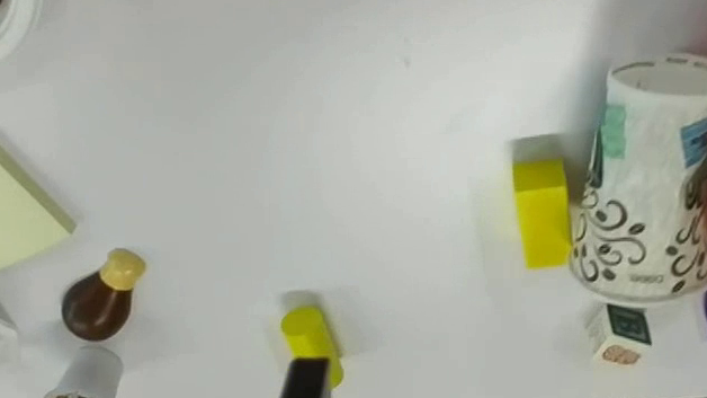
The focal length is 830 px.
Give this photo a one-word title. Tabletop
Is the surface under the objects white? Yes, it's white.
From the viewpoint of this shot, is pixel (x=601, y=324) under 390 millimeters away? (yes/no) No.
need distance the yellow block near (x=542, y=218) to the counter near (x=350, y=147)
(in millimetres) The distance is about 119 millimeters.
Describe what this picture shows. A white surface holds two yellow blocks, a patterned paper cup, a small letter block, a brown bulb-shaped object with a tan top, and a few other items near the edges.
